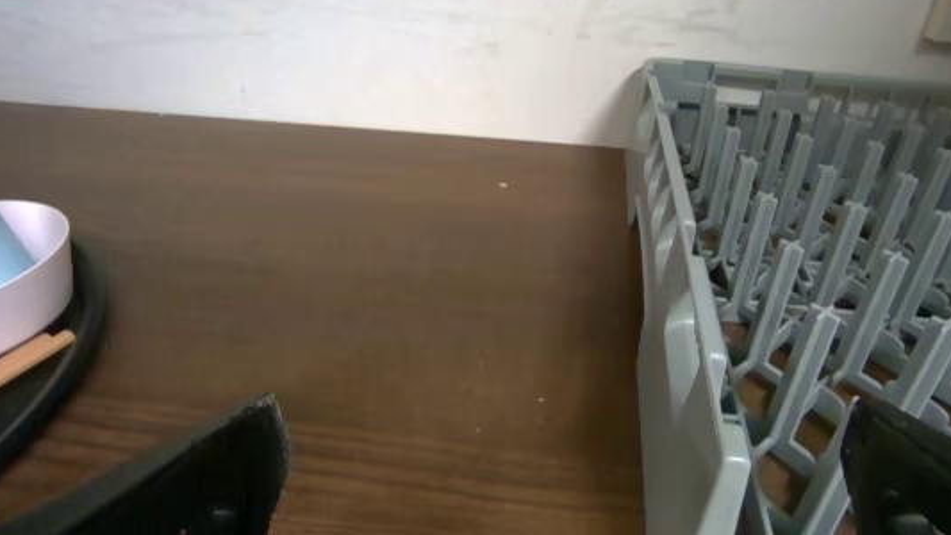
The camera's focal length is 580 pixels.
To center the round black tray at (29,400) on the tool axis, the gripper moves 0.267 m left and 0.135 m down.
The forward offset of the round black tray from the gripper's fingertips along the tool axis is 0.150 m.
